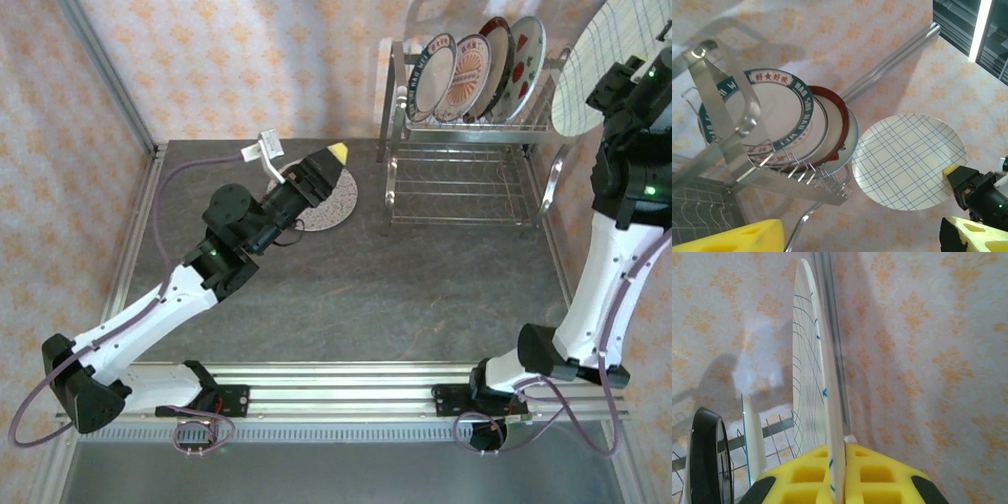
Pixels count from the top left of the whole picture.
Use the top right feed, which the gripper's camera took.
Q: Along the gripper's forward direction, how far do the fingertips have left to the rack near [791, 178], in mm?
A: 227 millimeters
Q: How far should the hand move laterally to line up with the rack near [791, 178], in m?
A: 0.109 meters left
